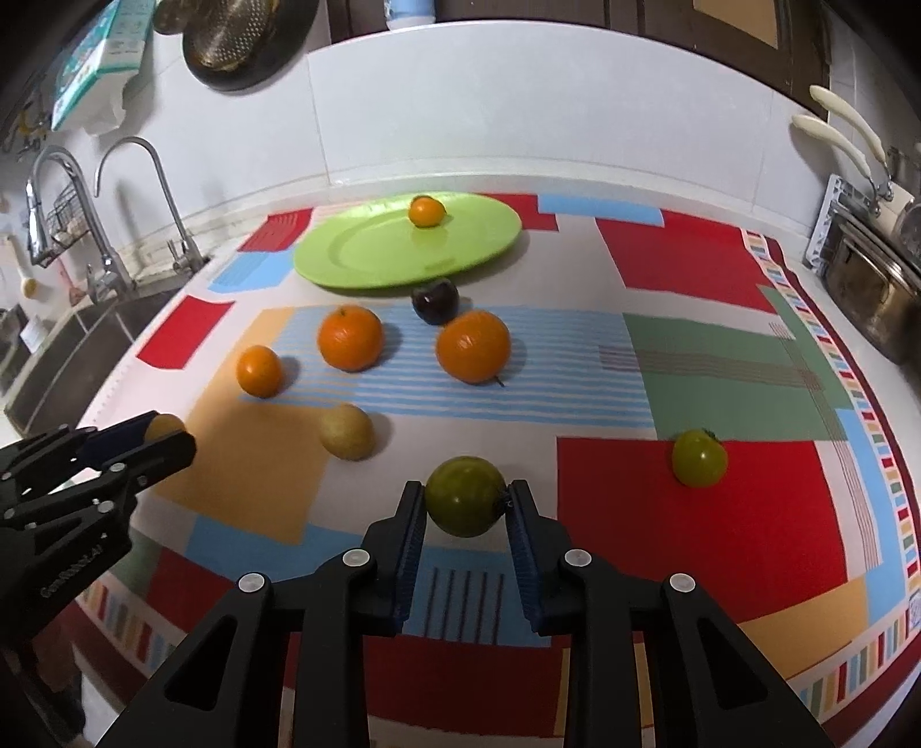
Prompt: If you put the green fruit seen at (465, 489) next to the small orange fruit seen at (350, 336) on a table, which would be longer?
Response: The small orange fruit.

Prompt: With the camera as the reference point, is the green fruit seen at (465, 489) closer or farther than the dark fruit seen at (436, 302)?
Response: Closer.

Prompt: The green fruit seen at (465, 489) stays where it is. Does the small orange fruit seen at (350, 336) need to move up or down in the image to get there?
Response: Down.

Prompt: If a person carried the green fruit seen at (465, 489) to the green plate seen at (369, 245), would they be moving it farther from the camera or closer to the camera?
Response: Farther.

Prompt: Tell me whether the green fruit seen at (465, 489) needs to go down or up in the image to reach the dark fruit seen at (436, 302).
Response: Up.

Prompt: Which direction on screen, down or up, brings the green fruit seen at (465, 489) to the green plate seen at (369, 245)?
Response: Up.

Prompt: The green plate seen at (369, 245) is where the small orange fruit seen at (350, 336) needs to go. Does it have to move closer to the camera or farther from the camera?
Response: Farther.

